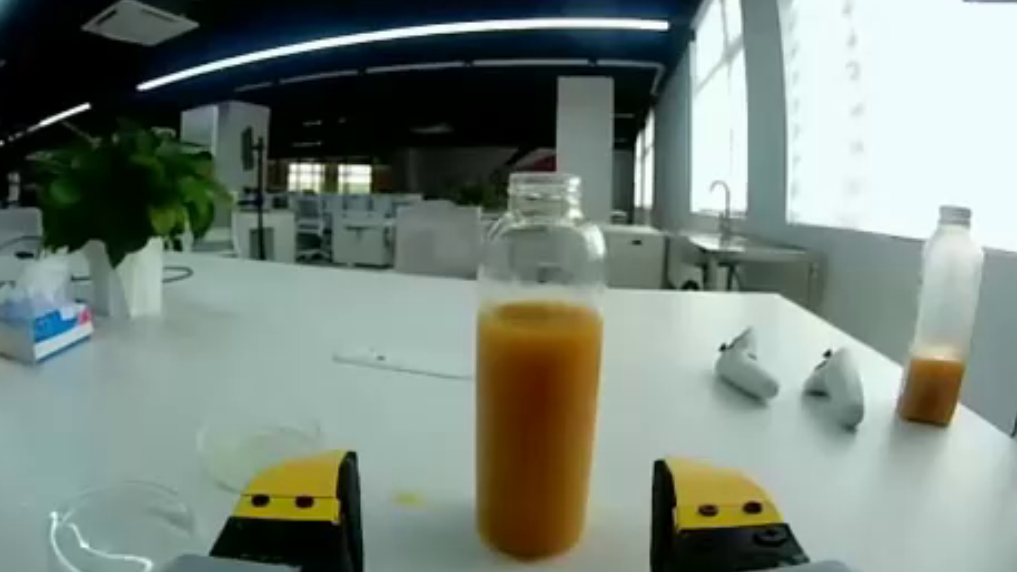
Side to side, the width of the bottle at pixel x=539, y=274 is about 2.4 inches.
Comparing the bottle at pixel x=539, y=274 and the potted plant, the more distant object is the potted plant.
